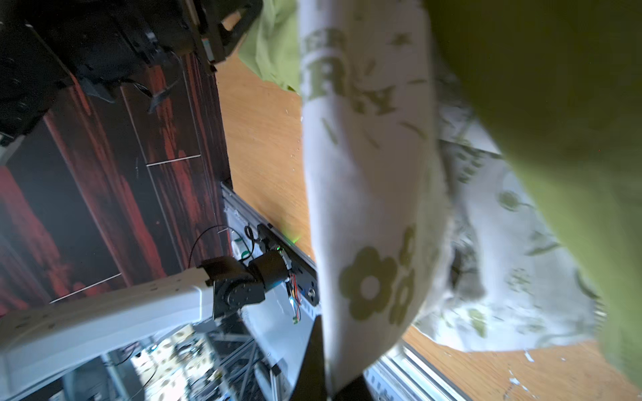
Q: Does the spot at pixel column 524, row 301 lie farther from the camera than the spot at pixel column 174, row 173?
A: Nope.
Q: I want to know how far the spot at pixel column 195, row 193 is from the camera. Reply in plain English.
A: From the lens, the spot at pixel column 195, row 193 is about 59.3cm away.
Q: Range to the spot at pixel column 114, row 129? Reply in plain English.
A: The spot at pixel column 114, row 129 has a depth from the camera of 44.2cm.
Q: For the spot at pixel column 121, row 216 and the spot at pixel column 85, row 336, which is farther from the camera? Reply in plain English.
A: For the spot at pixel column 121, row 216 versus the spot at pixel column 85, row 336, the deeper object is the spot at pixel column 121, row 216.
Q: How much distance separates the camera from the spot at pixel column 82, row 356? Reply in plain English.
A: The spot at pixel column 82, row 356 appears at a camera distance of 22.7cm.
